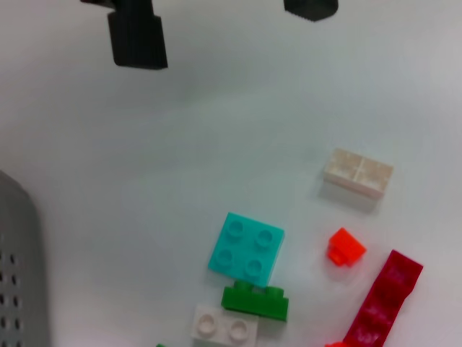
1. Suppose a gust pushed the teal block at (246, 251) leftward in the camera's view. Would that bring it nearer to the small red block at (345, 249) side to side? Answer in JSON.
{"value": "no"}
2. Looking at a see-through print of this image from the printed side, is the teal block at (246, 251) to the right or left of the small red block at (345, 249)? Answer in JSON.
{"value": "left"}
3. Which would take more wrapping paper to cover completely, the small red block at (345, 249) or the teal block at (246, 251)? Answer in JSON.
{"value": "the teal block"}
4. If the green block at (270, 303) tows the dark red block at (395, 282) behind it, which way is the pair heading in the image, right or left? Answer in JSON.
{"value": "left"}
